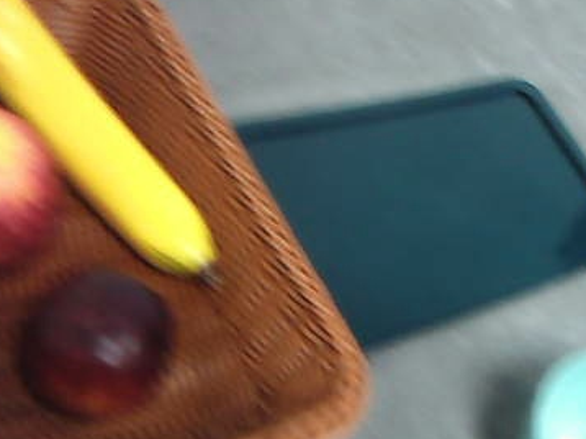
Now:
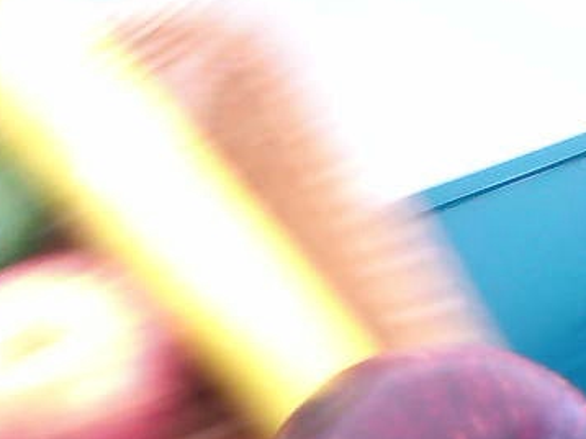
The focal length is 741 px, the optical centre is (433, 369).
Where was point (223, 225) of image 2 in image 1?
[100, 104]
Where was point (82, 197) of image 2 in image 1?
[2, 69]
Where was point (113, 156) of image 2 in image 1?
[27, 45]
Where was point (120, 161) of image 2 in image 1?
[31, 49]
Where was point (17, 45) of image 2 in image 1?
out of view
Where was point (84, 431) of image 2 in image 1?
out of view
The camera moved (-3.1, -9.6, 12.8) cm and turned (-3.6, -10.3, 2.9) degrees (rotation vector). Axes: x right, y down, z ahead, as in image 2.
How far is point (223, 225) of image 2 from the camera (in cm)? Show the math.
Same point in image 1: (100, 104)
Lens distortion: small
Corrected for the turn = (100, 104) rotated by (3.6, 10.3, -2.9) degrees = (231, 82)
Shift in y = 82 - 225 = -143 px
Pixels from centre = 82 - 369 = -287 px
Depth = (focal length * move down - pixels from centre * move ahead) / shift = (741 * (-9.6) - (-287) * 12.8) / (-143) = (-7113.6 - (-3673.6)) / (-143) = -3440 / (-143) = 24.1 cm
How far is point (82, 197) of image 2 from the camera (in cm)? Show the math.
Same point in image 1: (2, 69)
Lens distortion: small
Corrected for the turn = (2, 69) rotated by (3.6, 10.3, -2.9) degrees = (142, 59)
Shift in y = 59 - 197 = -138 px
Pixels from centre = 59 - 369 = -310 px
Depth = (focal length * move down - pixels from centre * move ahead) / shift = (741 * (-9.6) - (-310) * 12.8) / (-138) = (-7113.6 - (-3968)) / (-138) = -3145.6 / (-138) = 22.8 cm
